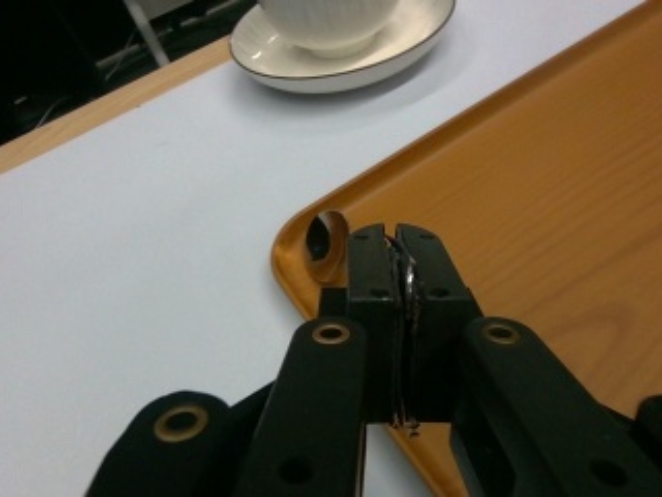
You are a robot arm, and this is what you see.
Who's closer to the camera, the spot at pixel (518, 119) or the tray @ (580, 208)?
the tray @ (580, 208)
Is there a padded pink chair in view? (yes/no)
no
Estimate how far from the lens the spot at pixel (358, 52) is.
35.7cm
